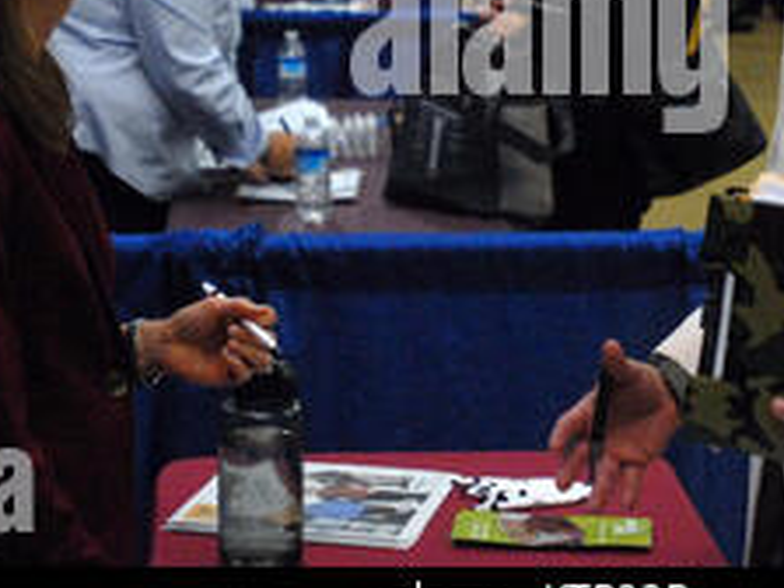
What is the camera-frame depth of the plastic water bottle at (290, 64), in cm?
476.2
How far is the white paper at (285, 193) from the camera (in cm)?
362.5
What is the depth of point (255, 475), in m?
1.695
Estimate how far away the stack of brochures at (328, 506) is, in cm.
192.4
